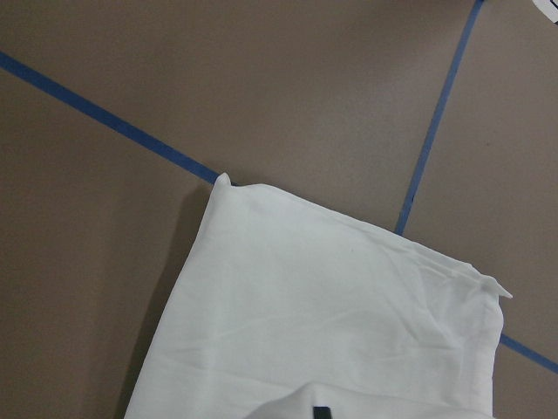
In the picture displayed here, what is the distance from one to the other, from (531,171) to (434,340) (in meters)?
0.238

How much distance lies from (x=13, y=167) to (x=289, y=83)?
8.89 inches

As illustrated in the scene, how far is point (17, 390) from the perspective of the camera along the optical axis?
0.864ft

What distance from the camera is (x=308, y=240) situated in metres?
0.346

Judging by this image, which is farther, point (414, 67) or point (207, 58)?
point (414, 67)

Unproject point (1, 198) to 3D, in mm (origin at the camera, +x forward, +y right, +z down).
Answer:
(271, -187, -9)

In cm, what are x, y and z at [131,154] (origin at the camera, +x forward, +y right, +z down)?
(30.6, -11.2, -4.3)

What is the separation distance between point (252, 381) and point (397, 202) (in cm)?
21.0

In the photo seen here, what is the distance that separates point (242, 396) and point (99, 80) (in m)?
0.265

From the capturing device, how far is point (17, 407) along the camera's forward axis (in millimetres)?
262

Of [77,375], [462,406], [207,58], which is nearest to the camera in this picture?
[77,375]

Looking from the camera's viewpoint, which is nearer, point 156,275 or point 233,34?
point 156,275

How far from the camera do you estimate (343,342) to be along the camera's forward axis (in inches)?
13.91

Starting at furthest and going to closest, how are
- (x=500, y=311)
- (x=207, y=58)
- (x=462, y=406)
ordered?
(x=500, y=311) > (x=462, y=406) > (x=207, y=58)

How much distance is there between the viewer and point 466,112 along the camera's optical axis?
441 mm

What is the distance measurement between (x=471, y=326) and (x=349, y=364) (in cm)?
13.9

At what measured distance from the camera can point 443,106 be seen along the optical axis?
429 millimetres

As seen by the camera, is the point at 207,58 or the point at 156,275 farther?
the point at 207,58

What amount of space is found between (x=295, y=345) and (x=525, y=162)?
13.55 inches

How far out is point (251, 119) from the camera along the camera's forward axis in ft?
1.135

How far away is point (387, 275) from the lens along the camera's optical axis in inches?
14.66

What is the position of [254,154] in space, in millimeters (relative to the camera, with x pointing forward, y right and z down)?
(343, -21, -48)

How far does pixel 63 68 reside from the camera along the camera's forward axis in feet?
0.967
